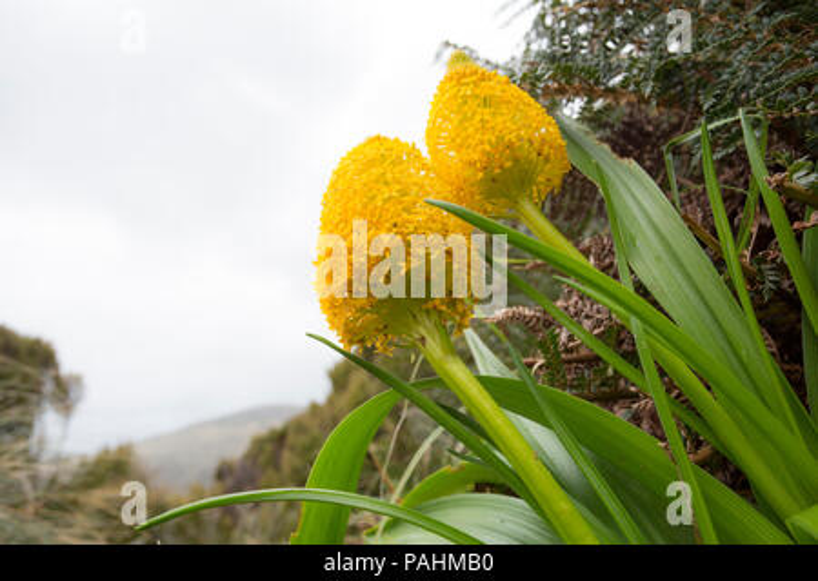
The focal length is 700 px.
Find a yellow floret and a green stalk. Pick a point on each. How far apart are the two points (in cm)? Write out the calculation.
Yellow floret: pixel (384, 211), depth ~ 36.6 cm
Green stalk: pixel (658, 384), depth ~ 36.5 cm
Gap across the image ~ 17.0 cm
Depth gap = 36.6 - 36.5 = 0.1 cm
Straight-line distance = sqrt(gap across the image**2 + depth gap**2) = sqrt(17.0**2 + 0.1**2) = 17.0 cm
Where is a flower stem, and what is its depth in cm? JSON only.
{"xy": [504, 434], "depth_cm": 35.7}
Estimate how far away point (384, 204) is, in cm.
36.8
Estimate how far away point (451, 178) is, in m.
0.433
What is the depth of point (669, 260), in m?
0.465
